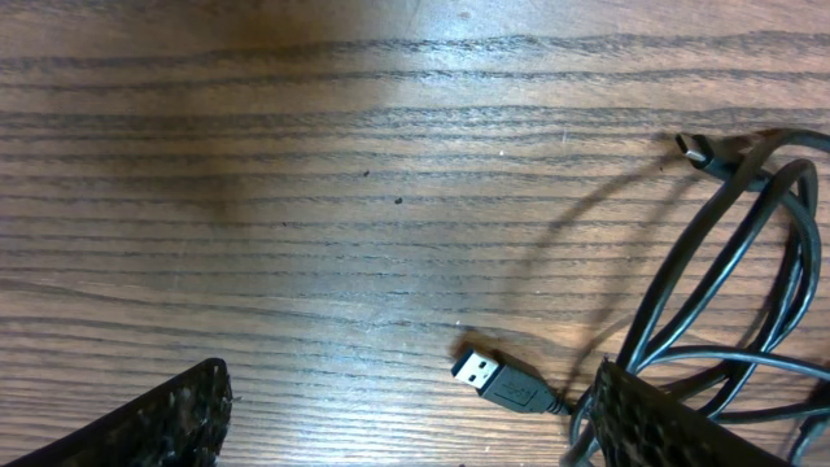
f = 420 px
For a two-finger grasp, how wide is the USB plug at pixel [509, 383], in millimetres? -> 18 millimetres
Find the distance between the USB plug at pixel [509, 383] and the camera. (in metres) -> 0.149 metres
